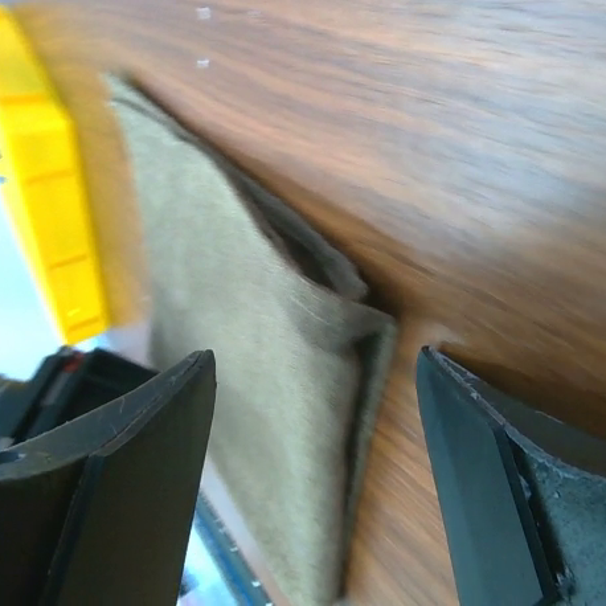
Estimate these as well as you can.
- how far forward must the claw go to be level with the tray seen at [35, 184]
(in meters) Roughly is fine.
- Something like 0.30 meters.
- Figure out whether the tray seen at [35, 184] lies left or right of the hand.
- Left!
